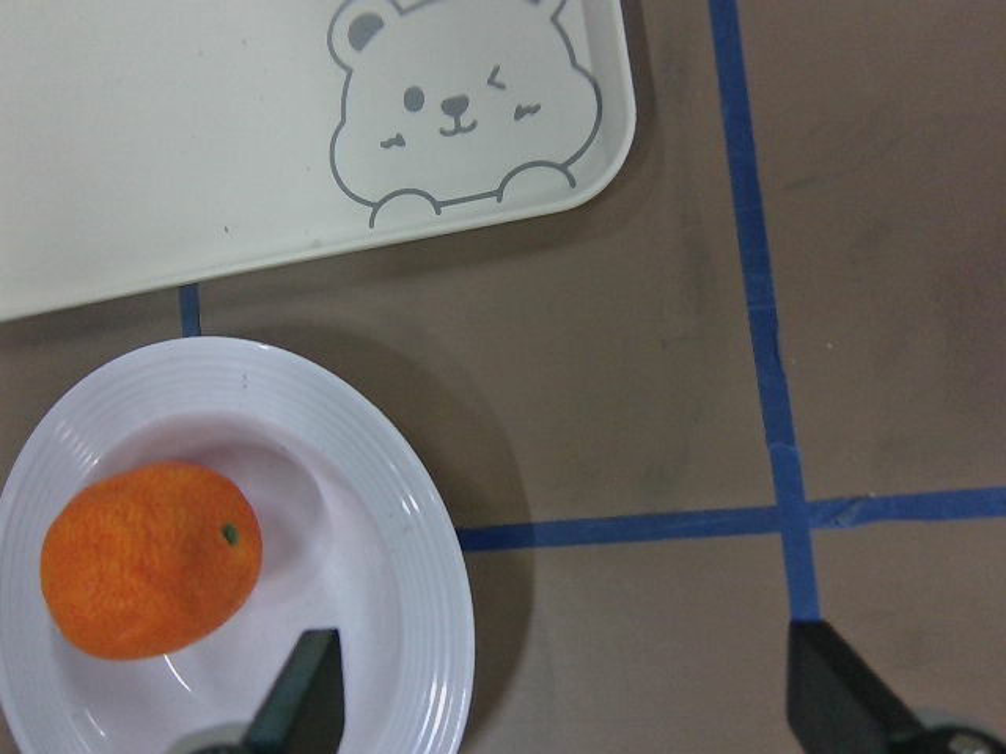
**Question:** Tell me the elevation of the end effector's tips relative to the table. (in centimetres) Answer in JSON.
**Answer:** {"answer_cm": 12.1}

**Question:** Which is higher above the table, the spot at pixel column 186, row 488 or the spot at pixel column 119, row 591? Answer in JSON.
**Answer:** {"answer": "spot at pixel column 119, row 591"}

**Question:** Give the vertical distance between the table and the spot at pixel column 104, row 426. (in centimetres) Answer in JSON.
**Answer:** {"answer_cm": 2.9}

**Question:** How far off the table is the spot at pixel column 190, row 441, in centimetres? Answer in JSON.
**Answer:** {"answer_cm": 2.1}

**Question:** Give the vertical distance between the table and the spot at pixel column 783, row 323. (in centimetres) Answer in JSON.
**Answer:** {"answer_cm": 0.0}

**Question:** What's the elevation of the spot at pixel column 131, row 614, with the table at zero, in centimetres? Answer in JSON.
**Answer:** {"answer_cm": 6.7}

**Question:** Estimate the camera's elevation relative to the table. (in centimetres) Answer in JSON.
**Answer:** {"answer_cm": 28.0}

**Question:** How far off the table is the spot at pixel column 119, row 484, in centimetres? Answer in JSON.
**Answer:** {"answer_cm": 5.2}

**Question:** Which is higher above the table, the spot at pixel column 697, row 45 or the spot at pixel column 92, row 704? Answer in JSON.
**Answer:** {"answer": "spot at pixel column 92, row 704"}

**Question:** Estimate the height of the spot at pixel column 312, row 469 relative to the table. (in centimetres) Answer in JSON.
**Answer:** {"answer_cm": 1.8}

